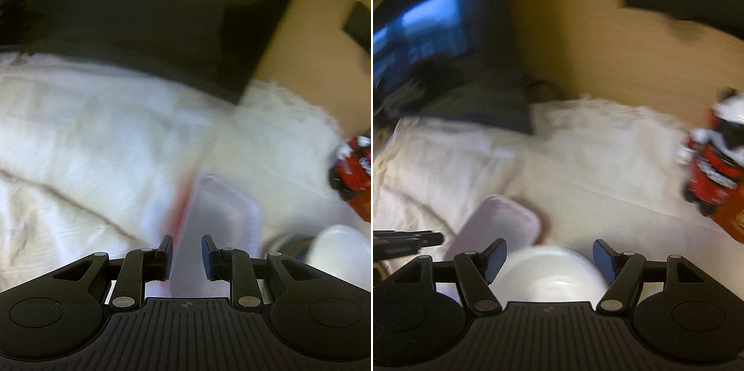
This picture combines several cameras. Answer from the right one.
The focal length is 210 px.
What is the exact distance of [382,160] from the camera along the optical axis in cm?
56.1

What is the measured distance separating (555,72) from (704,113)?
31.9 centimetres

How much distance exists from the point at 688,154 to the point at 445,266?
36.8 centimetres

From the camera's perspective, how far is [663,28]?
0.237m

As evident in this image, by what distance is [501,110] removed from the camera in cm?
38.8

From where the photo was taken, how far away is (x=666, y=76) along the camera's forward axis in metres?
0.303

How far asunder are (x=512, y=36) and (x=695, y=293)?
347mm

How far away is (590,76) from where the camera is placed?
389 mm

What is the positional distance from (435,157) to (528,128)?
27.6 cm

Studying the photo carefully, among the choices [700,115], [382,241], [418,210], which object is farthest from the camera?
[418,210]

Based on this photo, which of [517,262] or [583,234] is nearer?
[517,262]

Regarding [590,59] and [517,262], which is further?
[590,59]

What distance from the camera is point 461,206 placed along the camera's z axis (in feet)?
1.329

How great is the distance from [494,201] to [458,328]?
1.176ft

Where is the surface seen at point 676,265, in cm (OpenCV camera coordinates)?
(5.0, 3.3, 7.5)

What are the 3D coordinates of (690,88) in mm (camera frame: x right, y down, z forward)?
(234, -171, 292)

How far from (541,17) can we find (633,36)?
17.8 cm

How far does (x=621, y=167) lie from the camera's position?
0.404 m

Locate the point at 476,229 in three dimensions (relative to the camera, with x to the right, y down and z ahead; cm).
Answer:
(-15.3, 8.2, 37.4)

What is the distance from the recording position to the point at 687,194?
36.4 centimetres

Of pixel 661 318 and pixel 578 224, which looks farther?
pixel 578 224

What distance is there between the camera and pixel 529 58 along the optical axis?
1.363ft

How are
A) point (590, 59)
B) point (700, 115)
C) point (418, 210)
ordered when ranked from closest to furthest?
1. point (700, 115)
2. point (590, 59)
3. point (418, 210)
